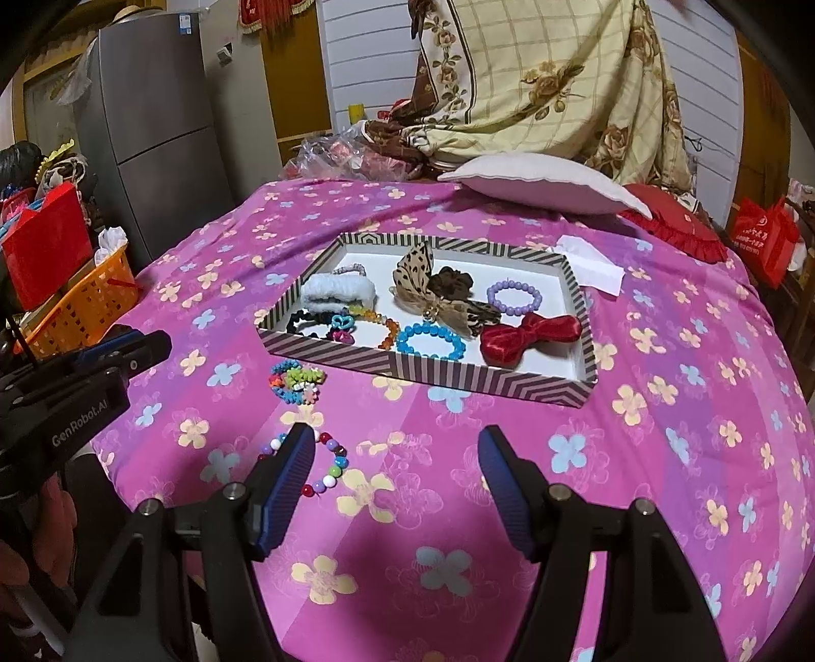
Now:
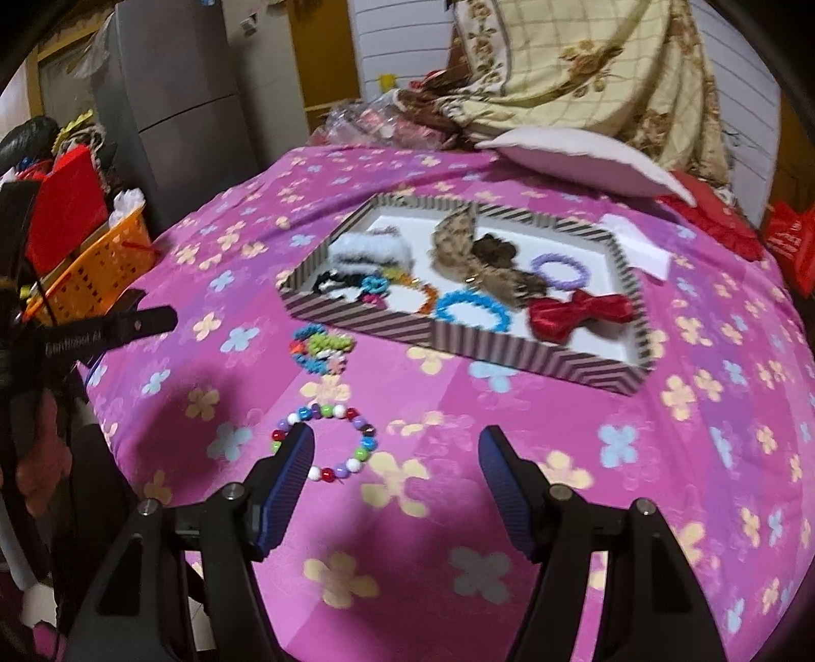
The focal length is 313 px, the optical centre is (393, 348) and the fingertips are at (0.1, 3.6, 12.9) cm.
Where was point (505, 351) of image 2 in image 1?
[458, 376]
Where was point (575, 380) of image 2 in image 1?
[525, 397]
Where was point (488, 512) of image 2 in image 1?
[448, 516]
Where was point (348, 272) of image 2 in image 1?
[318, 311]
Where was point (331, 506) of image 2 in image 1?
[312, 517]
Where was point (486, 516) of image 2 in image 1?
[445, 520]
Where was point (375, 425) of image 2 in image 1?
[346, 446]
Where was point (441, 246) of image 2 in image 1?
[401, 282]
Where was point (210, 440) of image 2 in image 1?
[202, 465]
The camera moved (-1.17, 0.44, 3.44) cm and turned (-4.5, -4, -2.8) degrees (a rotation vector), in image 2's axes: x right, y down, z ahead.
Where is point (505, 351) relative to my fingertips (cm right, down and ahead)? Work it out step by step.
Same point in image 1: (458, 376)
Lens distortion: too large to triangulate
Estimated depth ≈ 21.9 cm
Right of the camera ≈ 8.2 cm
Down from the camera ≈ 0.3 cm
From the fingertips = (right, down, depth) - fingertips = (8.2, 0.3, 21.9) - (0.1, 3.6, 12.9) = (8.1, -3.3, 9.0) cm
Between the fingers? no
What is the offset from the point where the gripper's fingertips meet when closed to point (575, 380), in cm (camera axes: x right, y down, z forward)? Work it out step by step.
Same point in image 1: (525, 397)
Lens distortion: too large to triangulate
Estimated depth ≈ 21.1 cm
Right of the camera ≈ 14.1 cm
Down from the camera ≈ 2.5 cm
From the fingertips = (right, down, depth) - fingertips = (14.1, 2.5, 21.1) - (0.1, 3.6, 12.9) = (14.0, -1.1, 8.2) cm
Between the fingers? no
